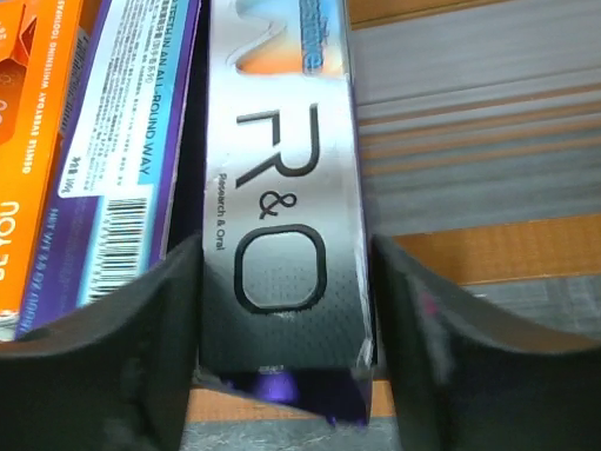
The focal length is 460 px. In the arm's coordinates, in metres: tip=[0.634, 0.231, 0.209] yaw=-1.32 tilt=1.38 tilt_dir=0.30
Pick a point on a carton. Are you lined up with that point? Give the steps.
Carton: pixel (105, 227)
Going straight down, the gripper lands at: (289, 246)
Gap right in the image ≈ -0.057 m
Gap up in the image ≈ 0.004 m
Image right, in the arm's axes = (cos(yaw), sin(yaw)) = (cos(-1.32), sin(-1.32)) = (0.248, -0.969)
Image up, in the arm's axes = (-sin(yaw), cos(yaw)) = (0.969, 0.248)
Move = gap right × image right + gap up × image up = -0.057 × (0.248, -0.969) + 0.004 × (0.969, 0.248) = (-0.010, 0.056) m
Target = tip + move = (0.634, 0.231) + (-0.010, 0.056) = (0.624, 0.287) m
Length of the move = √((-0.010)² + 0.056²) = 0.057 m
Lined up (within 0.02 m)? 0.057 ≥ 0.02, so no
